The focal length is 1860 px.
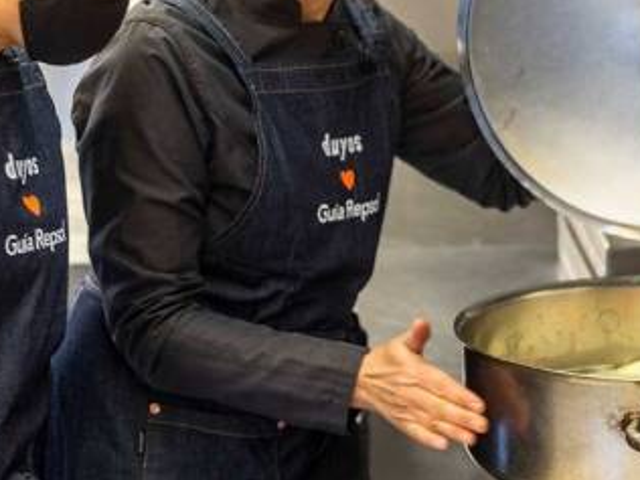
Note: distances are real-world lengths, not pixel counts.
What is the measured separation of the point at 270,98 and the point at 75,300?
319 mm

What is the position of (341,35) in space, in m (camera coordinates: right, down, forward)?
(0.02, -0.20, 1.82)

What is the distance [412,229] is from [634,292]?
856mm

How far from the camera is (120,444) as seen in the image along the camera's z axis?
5.75 ft

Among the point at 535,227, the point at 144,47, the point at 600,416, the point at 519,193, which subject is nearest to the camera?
the point at 600,416

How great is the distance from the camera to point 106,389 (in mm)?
1756

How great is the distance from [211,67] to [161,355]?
10.6 inches

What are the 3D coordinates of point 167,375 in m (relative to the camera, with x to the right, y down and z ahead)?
(-0.13, 0.12, 1.63)

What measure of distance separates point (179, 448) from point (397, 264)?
2.44 ft

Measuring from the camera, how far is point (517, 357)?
1696 mm

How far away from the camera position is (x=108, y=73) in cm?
166

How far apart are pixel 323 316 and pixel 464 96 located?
29 cm

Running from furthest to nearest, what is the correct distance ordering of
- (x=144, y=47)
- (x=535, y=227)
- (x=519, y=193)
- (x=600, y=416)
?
(x=535, y=227) → (x=519, y=193) → (x=144, y=47) → (x=600, y=416)

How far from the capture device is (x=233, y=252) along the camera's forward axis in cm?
170

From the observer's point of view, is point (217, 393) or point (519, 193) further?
point (519, 193)

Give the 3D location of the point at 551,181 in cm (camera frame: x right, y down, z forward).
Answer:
(21, -5, 173)

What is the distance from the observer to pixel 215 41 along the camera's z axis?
5.56 ft

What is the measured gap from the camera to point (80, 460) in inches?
70.3

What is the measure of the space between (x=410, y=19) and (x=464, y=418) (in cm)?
126

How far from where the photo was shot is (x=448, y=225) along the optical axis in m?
2.55

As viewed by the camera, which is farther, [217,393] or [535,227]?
[535,227]

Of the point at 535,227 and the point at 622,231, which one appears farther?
the point at 535,227

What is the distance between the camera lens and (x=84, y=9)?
4.97 ft
